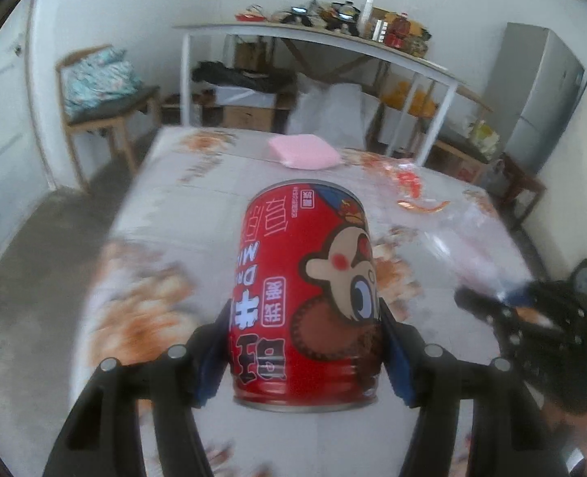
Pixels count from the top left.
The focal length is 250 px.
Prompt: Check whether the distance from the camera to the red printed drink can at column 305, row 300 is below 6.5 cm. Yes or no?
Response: no

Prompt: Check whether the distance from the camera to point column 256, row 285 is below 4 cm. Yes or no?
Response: no

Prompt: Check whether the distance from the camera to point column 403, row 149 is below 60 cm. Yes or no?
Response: no

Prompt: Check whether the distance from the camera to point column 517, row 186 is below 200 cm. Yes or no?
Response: yes

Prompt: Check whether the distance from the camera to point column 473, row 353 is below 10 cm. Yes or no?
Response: no

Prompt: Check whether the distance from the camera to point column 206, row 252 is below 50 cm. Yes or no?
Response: yes

